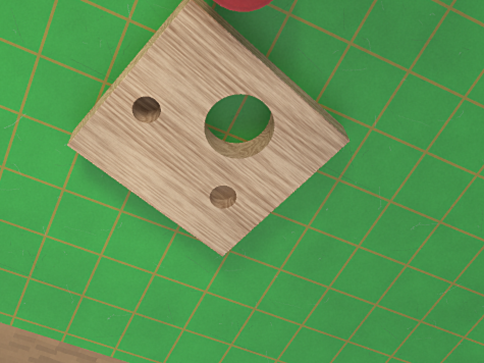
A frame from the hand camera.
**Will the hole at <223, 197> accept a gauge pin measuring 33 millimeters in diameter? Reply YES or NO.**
NO

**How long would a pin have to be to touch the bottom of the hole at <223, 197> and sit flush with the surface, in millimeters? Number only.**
10

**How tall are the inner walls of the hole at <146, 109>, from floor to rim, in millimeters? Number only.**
17

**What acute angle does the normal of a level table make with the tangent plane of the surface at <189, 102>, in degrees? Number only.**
90

